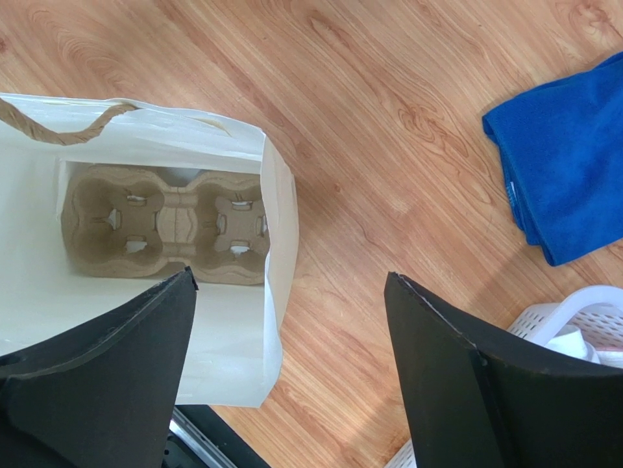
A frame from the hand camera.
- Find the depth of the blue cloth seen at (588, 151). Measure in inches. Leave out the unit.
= 15.6
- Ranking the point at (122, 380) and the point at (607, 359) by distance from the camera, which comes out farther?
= point at (607, 359)
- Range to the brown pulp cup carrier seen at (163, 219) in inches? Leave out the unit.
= 16.4
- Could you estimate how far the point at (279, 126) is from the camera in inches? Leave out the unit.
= 16.6
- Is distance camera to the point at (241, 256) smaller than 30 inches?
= yes
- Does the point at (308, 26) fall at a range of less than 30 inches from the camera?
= yes
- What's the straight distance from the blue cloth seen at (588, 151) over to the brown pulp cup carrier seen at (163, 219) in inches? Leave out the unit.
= 16.2
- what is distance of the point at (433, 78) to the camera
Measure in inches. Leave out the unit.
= 16.5
